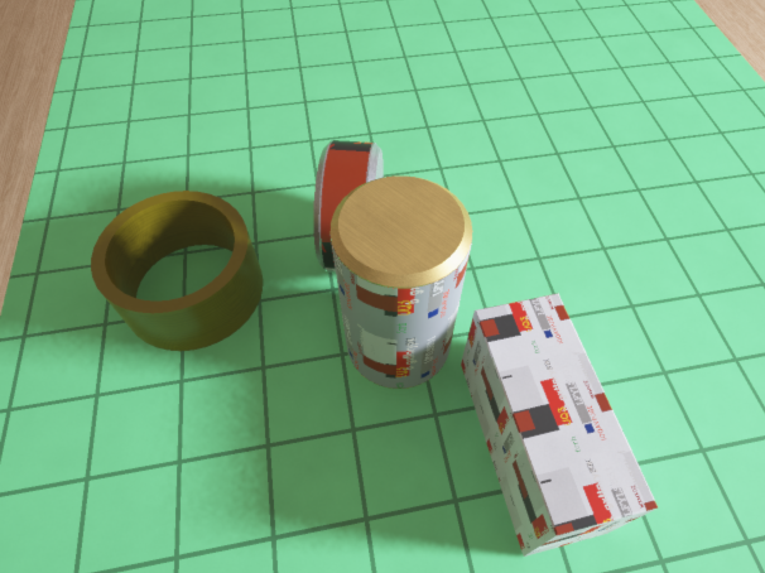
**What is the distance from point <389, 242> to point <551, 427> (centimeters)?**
11.3 cm.

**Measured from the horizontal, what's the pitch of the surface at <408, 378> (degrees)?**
90°.

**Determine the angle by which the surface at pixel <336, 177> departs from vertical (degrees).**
74°.

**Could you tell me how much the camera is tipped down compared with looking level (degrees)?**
57°.

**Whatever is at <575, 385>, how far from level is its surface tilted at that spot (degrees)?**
0°.

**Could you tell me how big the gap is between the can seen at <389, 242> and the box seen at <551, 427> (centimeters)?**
0.9 cm.

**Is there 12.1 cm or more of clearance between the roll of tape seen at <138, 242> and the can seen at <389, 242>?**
No.

